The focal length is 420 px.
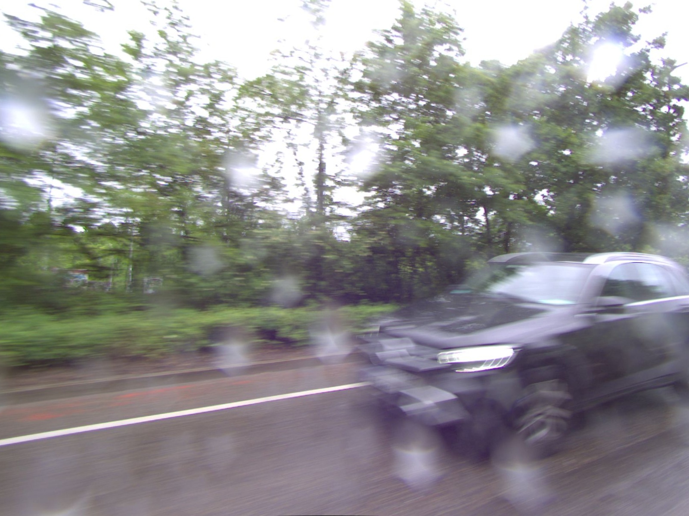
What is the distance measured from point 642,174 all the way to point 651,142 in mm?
1843

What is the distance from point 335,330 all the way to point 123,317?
3.15m

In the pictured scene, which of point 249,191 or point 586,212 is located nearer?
point 249,191

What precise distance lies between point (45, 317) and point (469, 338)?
17.5 feet

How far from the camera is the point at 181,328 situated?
5.71m

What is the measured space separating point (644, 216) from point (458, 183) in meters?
5.08

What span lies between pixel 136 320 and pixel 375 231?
446 cm

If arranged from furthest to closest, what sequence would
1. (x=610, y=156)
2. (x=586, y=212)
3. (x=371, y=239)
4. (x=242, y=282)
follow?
(x=586, y=212)
(x=610, y=156)
(x=371, y=239)
(x=242, y=282)

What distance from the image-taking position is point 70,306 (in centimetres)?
628

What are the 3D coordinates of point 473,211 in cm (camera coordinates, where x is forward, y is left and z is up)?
(1428, -428, 147)

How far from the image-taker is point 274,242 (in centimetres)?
769

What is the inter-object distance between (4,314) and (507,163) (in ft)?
30.6

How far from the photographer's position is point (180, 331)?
5.99 metres

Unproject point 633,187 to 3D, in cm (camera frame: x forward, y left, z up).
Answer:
(958, -635, 150)

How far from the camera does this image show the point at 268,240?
24.8 ft

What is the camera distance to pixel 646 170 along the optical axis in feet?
34.4

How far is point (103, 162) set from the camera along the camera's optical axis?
695 centimetres

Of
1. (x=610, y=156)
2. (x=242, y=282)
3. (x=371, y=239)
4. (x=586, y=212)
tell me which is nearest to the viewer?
(x=242, y=282)

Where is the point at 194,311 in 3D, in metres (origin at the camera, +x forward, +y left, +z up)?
(6.35, 2.28, -0.79)

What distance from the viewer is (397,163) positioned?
26.8 ft

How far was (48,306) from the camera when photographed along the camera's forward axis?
6.21 meters

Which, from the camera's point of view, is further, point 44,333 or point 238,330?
point 238,330

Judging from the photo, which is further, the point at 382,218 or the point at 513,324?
the point at 382,218
